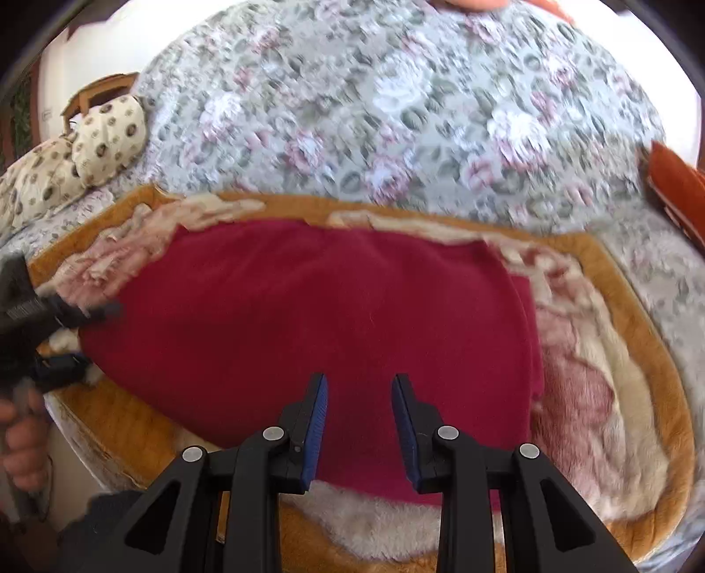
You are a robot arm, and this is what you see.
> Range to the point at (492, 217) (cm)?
Somewhere near 40.2 centimeters.
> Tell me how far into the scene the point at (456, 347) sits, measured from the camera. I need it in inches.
Around 6.7 inches.
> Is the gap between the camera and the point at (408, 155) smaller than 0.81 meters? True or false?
True
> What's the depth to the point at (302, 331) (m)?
Somewhere near 0.186 meters.
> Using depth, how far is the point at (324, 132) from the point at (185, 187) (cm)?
It comes to 36.3 centimeters.
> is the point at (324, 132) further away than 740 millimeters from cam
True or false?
False
